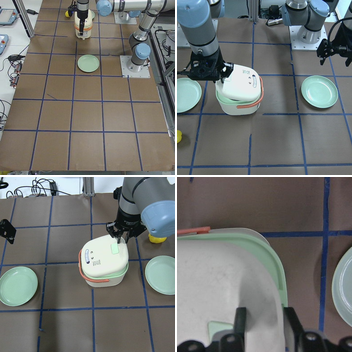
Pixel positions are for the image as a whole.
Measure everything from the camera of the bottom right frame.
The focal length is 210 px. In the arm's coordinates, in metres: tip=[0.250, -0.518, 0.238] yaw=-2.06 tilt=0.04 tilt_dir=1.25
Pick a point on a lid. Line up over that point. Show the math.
Lid: at (195, 290)
Spot straight below the gripper: (265, 320)
Offset right in the picture ≈ -0.063 m
Offset up in the picture ≈ 0.015 m
Picture right, in the arm's axes = (cos(yaw), sin(yaw)) = (cos(-2.06), sin(-2.06)) = (-0.470, -0.883)
Picture up, in the arm's axes = (-sin(yaw), cos(yaw)) = (0.883, -0.470)
Move = offset right · picture right + offset up · picture up = -0.063 · (-0.470, -0.883) + 0.015 · (0.883, -0.470) = (0.043, 0.049) m
Goal = tip + move = (0.250, -0.518) + (0.043, 0.049) = (0.293, -0.469) m
Length of the move = √(0.043² + 0.049²) = 0.065 m
Already lined up (within 0.02 m)? 0.065 ≥ 0.02, so no
